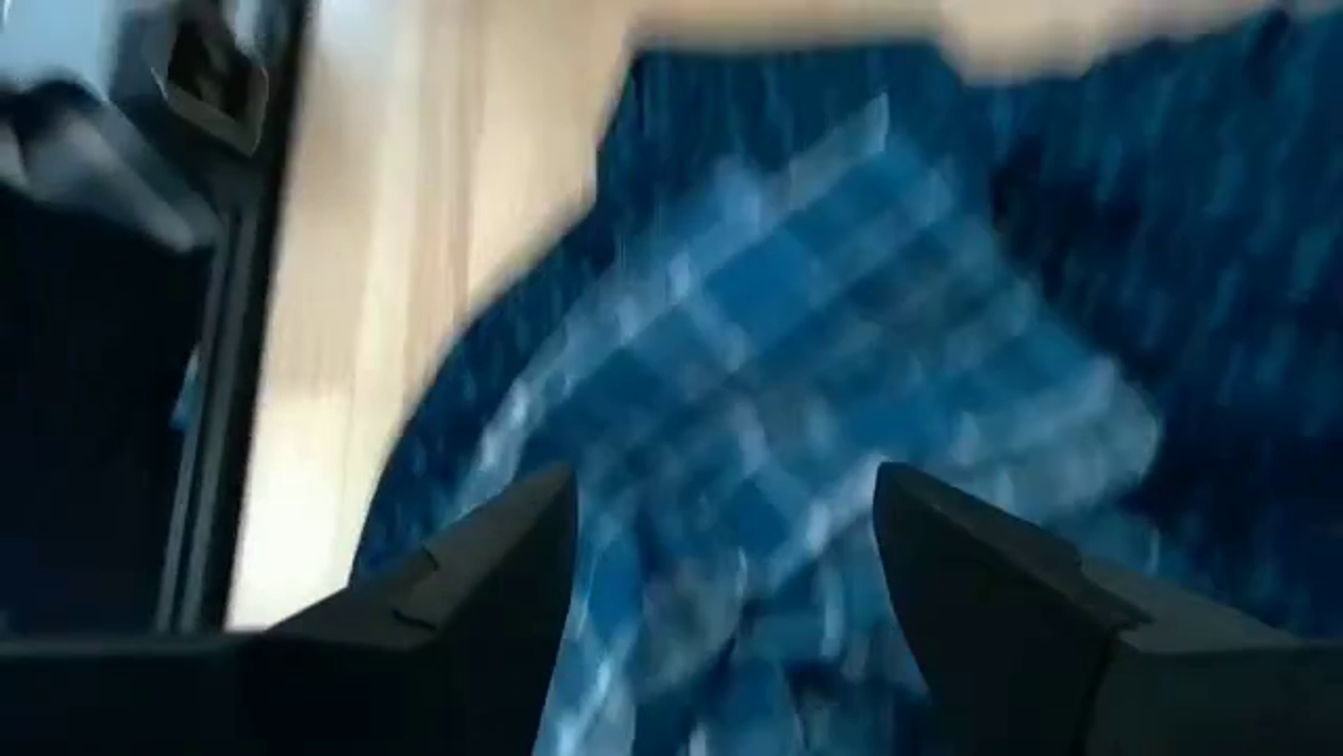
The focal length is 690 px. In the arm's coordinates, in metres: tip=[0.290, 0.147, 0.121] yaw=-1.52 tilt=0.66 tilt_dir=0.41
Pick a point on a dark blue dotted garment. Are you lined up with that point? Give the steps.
Dark blue dotted garment: at (1155, 166)
Spot straight below the gripper: (779, 520)
Gap right in the image ≈ 0.097 m
Gap up in the image ≈ 0.085 m
Image right, in the arm's axes = (cos(yaw), sin(yaw)) = (cos(-1.52), sin(-1.52)) = (0.051, -0.999)
Image up, in the arm's axes = (-sin(yaw), cos(yaw)) = (0.999, 0.051)
Move = gap right * image right + gap up * image up = 0.097 * (0.051, -0.999) + 0.085 * (0.999, 0.051) = (0.090, -0.093) m
Goal = tip + move = (0.290, 0.147) + (0.090, -0.093) = (0.380, 0.054) m
Distance to move = sqrt(0.090^2 + (-0.093)^2) = 0.129 m
Lined up (within 0.02 m)? 0.129 >= 0.02, so no
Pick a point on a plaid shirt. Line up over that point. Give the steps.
Plaid shirt: at (823, 339)
Spot straight below the gripper: (779, 520)
Gap right in the image ≈ 0.014 m
Gap up in the image ≈ 0.049 m
Image right, in the arm's axes = (cos(yaw), sin(yaw)) = (cos(-1.52), sin(-1.52)) = (0.051, -0.999)
Image up, in the arm's axes = (-sin(yaw), cos(yaw)) = (0.999, 0.051)
Move = gap right * image right + gap up * image up = 0.014 * (0.051, -0.999) + 0.049 * (0.999, 0.051) = (0.050, -0.011) m
Goal = tip + move = (0.290, 0.147) + (0.050, -0.011) = (0.340, 0.136) m
Distance to move = sqrt(0.050^2 + (-0.011)^2) = 0.051 m
Lined up before moving (within 0.02 m)? 0.051 >= 0.02, so no
